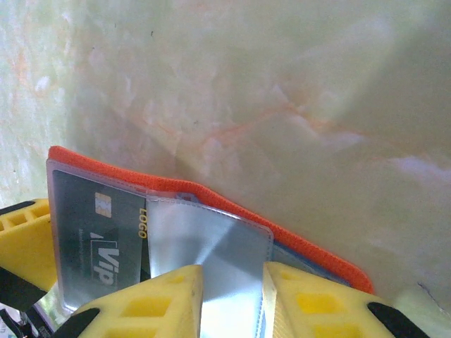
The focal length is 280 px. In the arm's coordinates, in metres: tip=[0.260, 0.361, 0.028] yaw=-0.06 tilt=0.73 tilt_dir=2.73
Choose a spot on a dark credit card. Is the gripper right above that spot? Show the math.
Dark credit card: pixel (101, 217)
Going straight down, the gripper lands at: (245, 267)
Gap right in the picture ≈ -0.068 m
Gap up in the picture ≈ 0.009 m
Picture right, in the arm's axes = (cos(yaw), sin(yaw)) = (cos(-0.06), sin(-0.06)) = (0.998, -0.060)
Picture up, in the arm's axes = (-sin(yaw), cos(yaw)) = (0.060, 0.998)
Move = gap right * picture right + gap up * picture up = -0.068 * (0.998, -0.060) + 0.009 * (0.060, 0.998) = (-0.067, 0.013) m
Target = tip + move = (0.260, 0.361) + (-0.067, 0.013) = (0.193, 0.374) m
Distance to move = sqrt((-0.067)^2 + 0.013^2) = 0.068 m
Lined up (within 0.02 m)? 0.068 >= 0.02, so no
